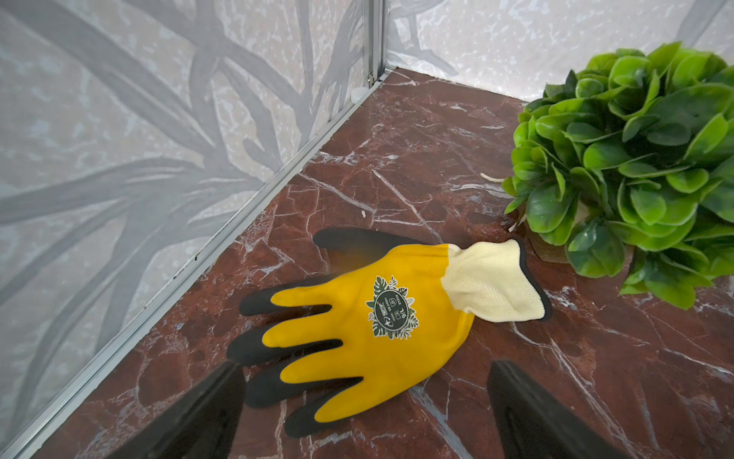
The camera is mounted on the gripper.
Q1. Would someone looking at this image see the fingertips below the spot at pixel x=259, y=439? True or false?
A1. false

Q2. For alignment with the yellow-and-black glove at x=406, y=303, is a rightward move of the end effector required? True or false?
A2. true

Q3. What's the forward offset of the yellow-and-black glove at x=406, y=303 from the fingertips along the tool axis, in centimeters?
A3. 9.3

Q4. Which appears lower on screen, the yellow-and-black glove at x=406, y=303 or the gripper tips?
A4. the gripper tips

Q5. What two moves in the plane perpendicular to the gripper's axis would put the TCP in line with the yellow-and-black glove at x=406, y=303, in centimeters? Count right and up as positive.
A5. 3.2, -5.2

